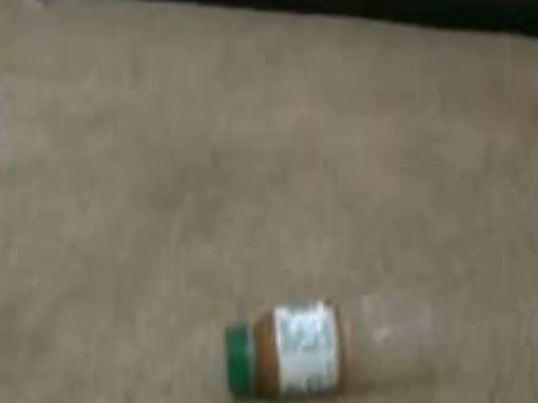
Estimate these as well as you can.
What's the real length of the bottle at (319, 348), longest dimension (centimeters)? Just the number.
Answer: 17.5
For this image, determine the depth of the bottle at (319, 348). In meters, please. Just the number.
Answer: 0.588
